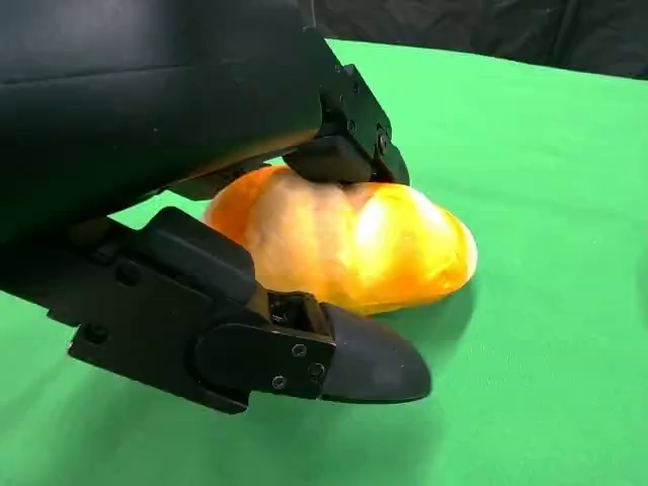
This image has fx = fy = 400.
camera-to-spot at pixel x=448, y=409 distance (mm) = 139
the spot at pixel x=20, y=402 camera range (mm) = 150
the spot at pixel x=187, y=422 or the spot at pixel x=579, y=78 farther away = spot at pixel x=579, y=78
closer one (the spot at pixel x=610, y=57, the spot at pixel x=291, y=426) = spot at pixel x=291, y=426
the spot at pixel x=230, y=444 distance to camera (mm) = 135
